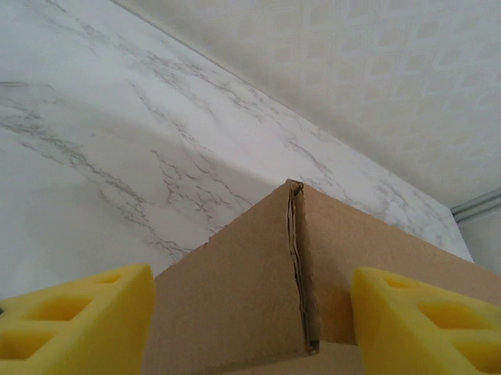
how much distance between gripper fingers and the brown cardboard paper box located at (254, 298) 0.9 cm
